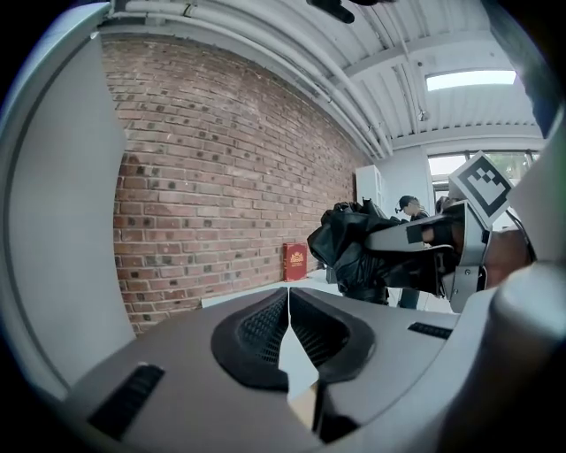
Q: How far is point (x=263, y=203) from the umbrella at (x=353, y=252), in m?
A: 0.729 m.
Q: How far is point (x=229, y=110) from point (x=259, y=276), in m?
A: 1.068 m.
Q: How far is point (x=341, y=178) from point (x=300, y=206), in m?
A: 0.839 m.
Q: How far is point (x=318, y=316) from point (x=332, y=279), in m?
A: 0.901 m.
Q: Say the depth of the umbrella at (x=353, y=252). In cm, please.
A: 16.1 cm.
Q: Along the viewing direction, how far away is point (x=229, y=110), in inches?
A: 25.4 in.
